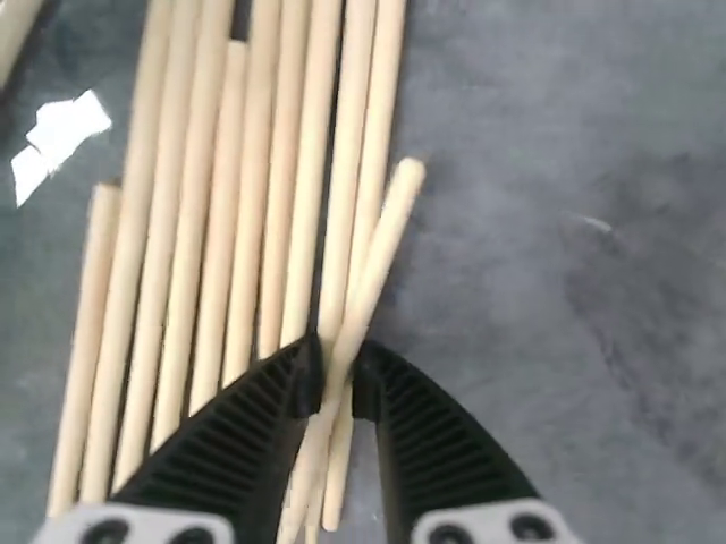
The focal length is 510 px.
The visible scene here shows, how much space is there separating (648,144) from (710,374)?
6.4cm

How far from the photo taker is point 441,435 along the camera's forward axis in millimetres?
95

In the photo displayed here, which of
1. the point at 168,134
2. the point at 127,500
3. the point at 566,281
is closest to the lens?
the point at 127,500

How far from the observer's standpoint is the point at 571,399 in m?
0.133

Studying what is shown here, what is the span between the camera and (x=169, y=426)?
12.3 centimetres

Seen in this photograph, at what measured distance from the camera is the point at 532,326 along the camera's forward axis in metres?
0.126

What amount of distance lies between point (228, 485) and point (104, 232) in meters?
0.059

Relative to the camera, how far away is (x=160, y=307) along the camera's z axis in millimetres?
114

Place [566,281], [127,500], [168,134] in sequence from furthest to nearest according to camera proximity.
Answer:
1. [566,281]
2. [168,134]
3. [127,500]

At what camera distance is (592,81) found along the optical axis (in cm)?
11.0

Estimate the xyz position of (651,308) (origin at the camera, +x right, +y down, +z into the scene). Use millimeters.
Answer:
(69, 9, 127)

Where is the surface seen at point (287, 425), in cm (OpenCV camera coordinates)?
(-1.7, 2.9, 9.8)

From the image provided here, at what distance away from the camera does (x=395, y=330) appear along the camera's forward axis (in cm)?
12.4

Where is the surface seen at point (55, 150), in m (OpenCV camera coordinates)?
(-0.066, -0.026, 0.107)

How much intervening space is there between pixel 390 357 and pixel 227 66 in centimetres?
7.0

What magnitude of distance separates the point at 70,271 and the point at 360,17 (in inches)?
3.25

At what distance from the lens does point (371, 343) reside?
12.1 centimetres

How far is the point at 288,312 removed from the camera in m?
0.117

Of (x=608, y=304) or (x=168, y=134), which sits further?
(x=608, y=304)

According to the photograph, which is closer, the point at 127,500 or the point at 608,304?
the point at 127,500

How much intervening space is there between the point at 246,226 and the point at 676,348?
4.35 inches

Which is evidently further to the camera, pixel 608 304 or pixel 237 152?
pixel 608 304

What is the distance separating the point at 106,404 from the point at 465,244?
0.302ft
